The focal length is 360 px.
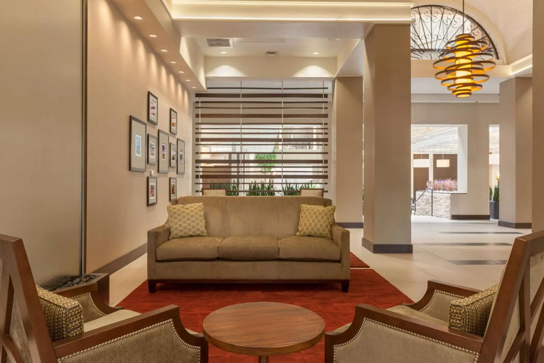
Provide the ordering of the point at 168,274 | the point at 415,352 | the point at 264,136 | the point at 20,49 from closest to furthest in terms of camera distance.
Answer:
the point at 415,352, the point at 20,49, the point at 168,274, the point at 264,136

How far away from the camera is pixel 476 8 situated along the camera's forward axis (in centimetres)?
762

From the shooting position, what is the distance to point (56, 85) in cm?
284

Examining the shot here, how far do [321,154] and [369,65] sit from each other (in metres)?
3.61

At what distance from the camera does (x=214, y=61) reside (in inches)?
324

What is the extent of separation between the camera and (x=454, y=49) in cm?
567

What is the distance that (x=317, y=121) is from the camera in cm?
898

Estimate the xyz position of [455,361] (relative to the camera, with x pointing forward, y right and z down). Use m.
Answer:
(1.24, 0.63, 0.62)

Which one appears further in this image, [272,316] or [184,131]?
[184,131]

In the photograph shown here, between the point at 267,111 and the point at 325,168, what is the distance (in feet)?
6.69

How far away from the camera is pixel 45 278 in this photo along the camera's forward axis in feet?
8.74

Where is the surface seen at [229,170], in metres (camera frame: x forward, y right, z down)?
(8.89, -1.05, -0.27)

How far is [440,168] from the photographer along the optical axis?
15570 mm

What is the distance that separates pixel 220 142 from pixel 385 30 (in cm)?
484

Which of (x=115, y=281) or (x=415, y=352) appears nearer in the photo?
(x=415, y=352)

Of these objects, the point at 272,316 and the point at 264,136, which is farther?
the point at 264,136

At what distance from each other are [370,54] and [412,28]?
2.77m

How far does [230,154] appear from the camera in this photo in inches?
351

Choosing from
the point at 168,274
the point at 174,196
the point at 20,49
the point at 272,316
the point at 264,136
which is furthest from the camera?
the point at 264,136

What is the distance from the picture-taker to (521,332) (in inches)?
50.6

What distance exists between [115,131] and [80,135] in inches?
43.9

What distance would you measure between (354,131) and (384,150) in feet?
9.26

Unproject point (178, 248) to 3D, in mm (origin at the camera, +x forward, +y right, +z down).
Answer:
(3432, -889, 637)
